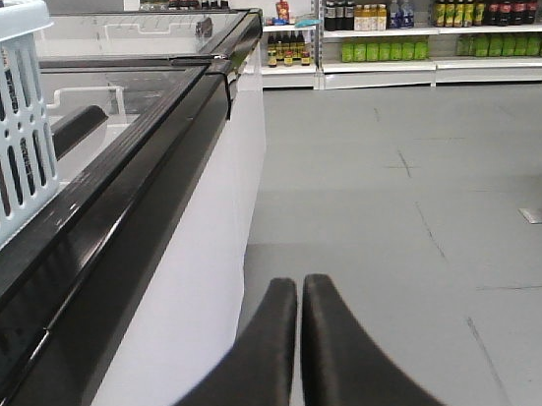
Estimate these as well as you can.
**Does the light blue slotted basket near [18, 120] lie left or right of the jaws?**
left

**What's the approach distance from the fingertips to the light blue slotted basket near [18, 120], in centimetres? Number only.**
23.9

